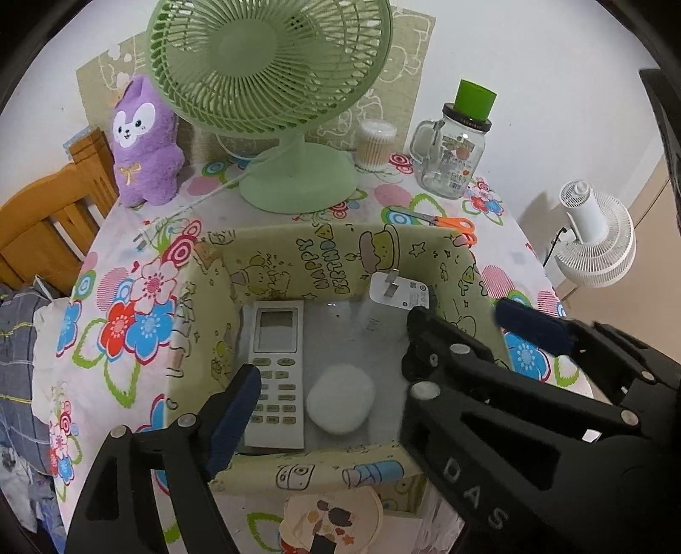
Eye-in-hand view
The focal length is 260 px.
Of the yellow cartoon-print storage box at pixel (273, 260) and the green cup at pixel (475, 101), the one farther from the camera is the green cup.
The estimated distance from the green desk fan at pixel (273, 85) to the white plug adapter at pixel (398, 292) is nineteen centimetres.
In the comparison between the green desk fan at pixel (273, 85) and the spot at pixel (363, 349), the closer to the camera is the green desk fan at pixel (273, 85).
Measured in 3D, the distance from the yellow cartoon-print storage box at pixel (273, 260) to the spot at pixel (363, 349) is eleven centimetres.
Between the spot at pixel (465, 369) and the white plug adapter at pixel (398, 292), the one closer to the camera is the spot at pixel (465, 369).
Looking through the camera, the spot at pixel (278, 424) is about seventeen centimetres away.
